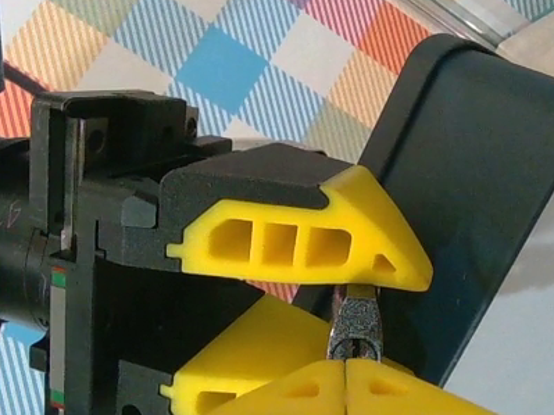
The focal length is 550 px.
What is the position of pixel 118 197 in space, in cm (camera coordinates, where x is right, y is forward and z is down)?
(-3.7, 13.3, -0.2)

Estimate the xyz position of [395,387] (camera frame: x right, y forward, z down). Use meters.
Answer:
(0.017, 0.079, 0.026)

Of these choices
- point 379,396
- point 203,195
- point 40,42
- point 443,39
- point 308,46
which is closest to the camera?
point 379,396

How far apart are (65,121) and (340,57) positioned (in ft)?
2.082

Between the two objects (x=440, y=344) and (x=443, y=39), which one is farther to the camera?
(x=443, y=39)

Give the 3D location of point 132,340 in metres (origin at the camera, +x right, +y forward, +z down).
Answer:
(-0.040, 0.159, 0.037)

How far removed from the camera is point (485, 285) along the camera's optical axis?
13.6 cm

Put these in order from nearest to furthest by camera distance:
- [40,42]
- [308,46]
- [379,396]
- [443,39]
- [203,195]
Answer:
[379,396] → [203,195] → [443,39] → [40,42] → [308,46]

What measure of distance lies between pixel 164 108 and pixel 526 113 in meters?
0.100

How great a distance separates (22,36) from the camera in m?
0.660

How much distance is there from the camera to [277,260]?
13.7 centimetres

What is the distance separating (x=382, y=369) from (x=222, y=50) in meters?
0.662

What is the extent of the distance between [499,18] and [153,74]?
465mm

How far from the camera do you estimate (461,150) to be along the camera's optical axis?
0.153 m

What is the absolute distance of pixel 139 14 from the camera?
685 millimetres

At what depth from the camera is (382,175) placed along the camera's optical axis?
0.180m

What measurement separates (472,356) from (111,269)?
0.097 m

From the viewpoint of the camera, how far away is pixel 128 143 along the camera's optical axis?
15.5 cm

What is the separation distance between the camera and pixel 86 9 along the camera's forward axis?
2.212 ft

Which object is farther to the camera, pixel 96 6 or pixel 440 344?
pixel 96 6

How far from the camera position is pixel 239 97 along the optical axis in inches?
27.62

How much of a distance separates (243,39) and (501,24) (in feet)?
1.166

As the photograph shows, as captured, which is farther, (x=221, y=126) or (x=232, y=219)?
(x=221, y=126)
